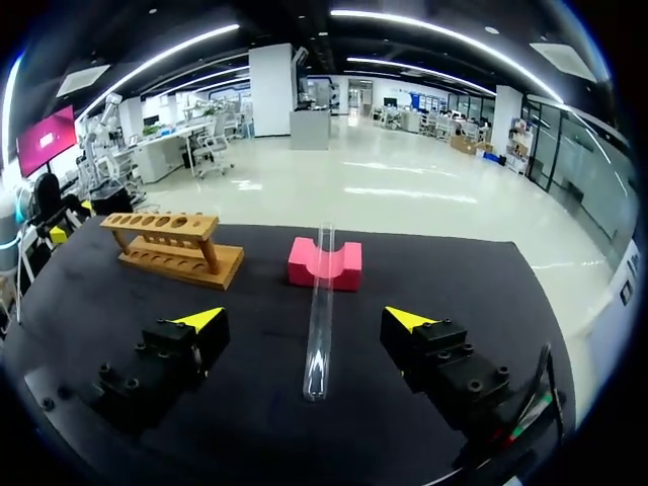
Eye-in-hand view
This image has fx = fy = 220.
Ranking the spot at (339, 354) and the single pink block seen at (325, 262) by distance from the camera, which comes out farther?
the single pink block seen at (325, 262)
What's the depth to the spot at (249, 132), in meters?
4.74 m
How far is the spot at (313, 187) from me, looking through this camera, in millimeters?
2424 mm
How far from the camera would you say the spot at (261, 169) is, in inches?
117 in
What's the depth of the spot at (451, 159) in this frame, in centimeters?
366 cm
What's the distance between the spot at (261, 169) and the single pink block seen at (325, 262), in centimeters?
299 cm
